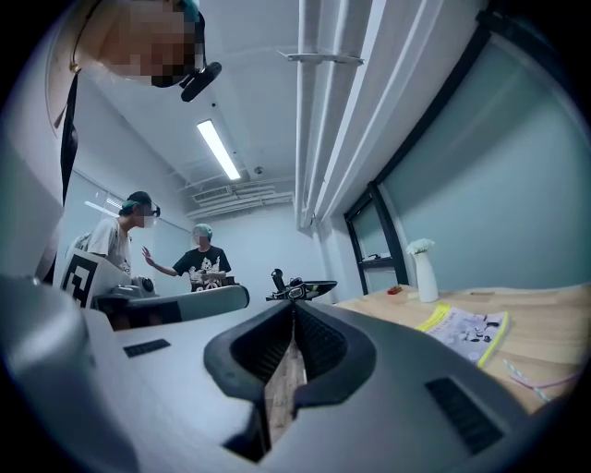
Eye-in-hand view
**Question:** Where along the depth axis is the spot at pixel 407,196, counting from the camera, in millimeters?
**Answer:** 1014

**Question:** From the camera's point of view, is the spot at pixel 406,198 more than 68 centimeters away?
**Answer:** yes

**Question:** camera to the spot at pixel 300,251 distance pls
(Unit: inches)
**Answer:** 123.5

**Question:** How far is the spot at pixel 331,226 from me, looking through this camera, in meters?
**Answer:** 2.341

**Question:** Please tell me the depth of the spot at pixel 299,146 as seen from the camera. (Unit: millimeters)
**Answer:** 1057

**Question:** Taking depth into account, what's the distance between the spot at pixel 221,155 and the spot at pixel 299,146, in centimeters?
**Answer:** 139.6

